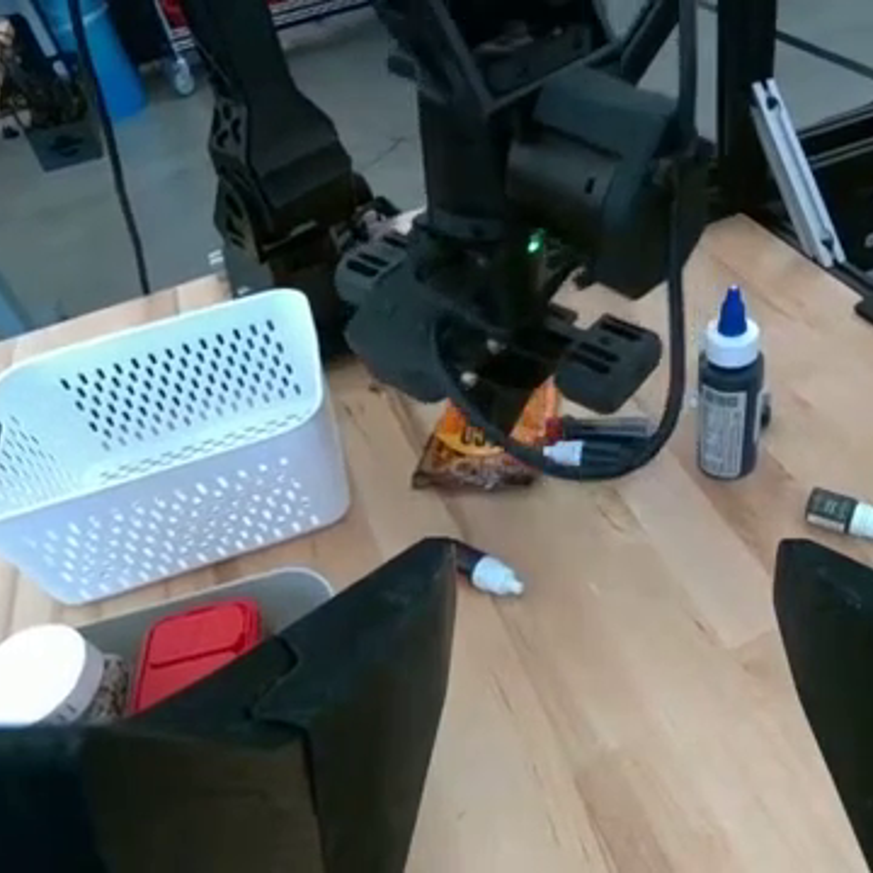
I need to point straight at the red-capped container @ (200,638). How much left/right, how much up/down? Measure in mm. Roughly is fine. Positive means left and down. [151, 125]
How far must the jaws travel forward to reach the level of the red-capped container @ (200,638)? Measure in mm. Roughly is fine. 171
